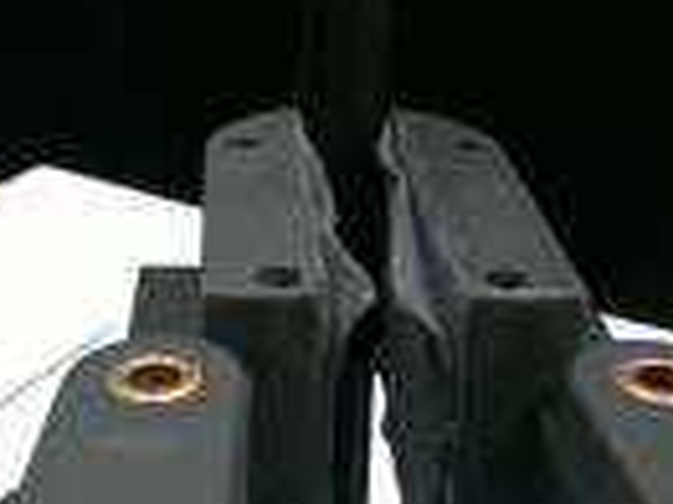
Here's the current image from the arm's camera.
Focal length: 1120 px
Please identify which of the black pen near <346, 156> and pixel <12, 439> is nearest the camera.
The black pen near <346, 156>.
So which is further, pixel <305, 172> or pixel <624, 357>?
Pixel <305, 172>.
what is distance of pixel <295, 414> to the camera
~87 millimetres.
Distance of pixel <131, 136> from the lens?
~1113 millimetres.
